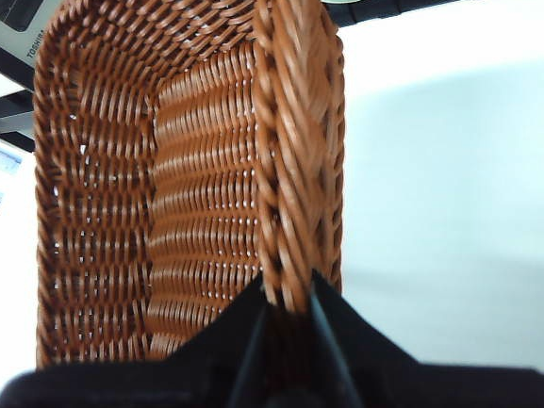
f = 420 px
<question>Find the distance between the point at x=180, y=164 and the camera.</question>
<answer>about 24.9 cm</answer>
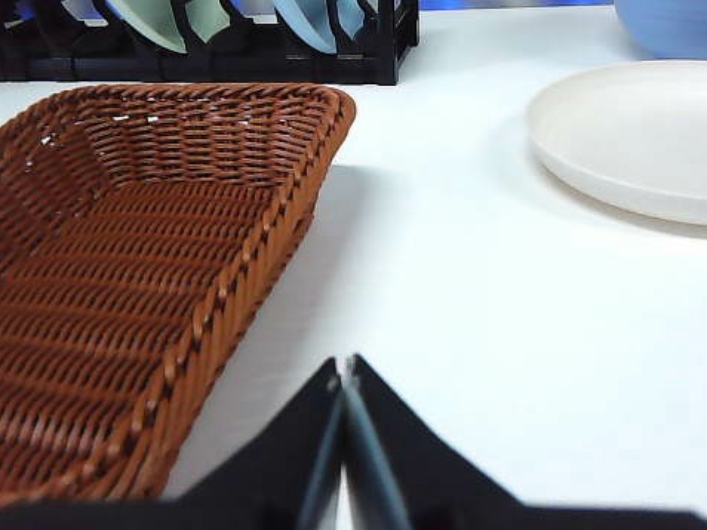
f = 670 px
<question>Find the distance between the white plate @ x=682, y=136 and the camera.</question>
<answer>about 42.6 cm</answer>
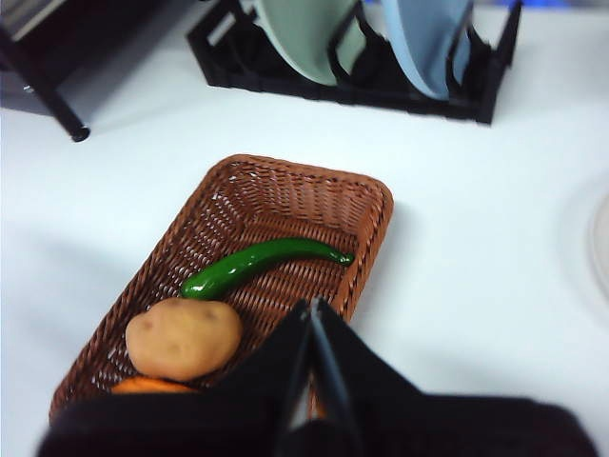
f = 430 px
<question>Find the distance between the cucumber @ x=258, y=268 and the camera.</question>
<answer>about 40.1 cm</answer>
